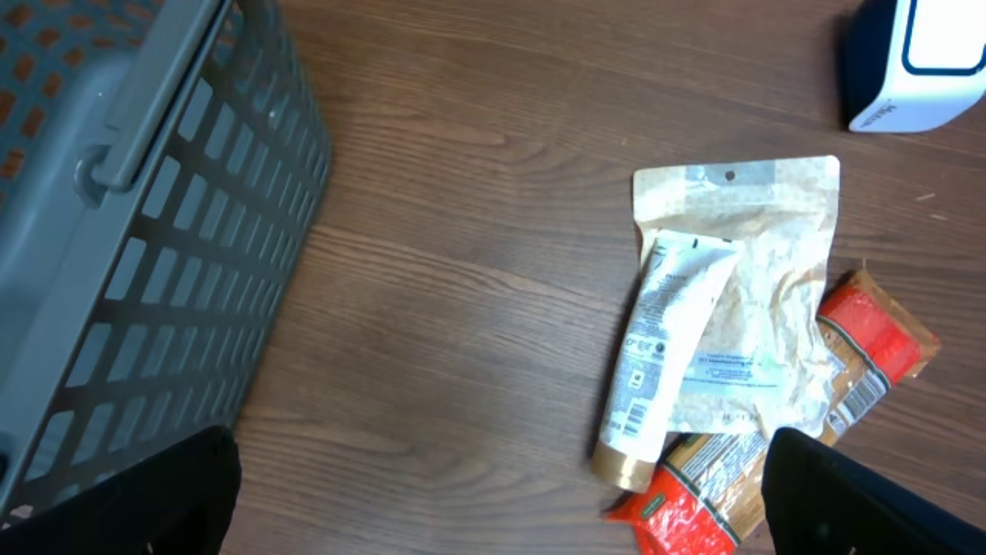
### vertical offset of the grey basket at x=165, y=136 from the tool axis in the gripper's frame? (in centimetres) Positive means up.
3.9

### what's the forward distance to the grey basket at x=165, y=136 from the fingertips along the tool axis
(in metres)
0.118

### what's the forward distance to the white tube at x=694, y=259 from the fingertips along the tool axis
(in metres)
0.304

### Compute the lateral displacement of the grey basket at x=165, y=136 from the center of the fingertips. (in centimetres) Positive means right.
-12.3

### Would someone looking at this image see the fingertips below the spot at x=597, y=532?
no

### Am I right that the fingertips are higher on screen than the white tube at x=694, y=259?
no

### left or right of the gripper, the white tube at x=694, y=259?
right

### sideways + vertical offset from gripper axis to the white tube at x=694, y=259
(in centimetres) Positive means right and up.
[16.2, -9.3]

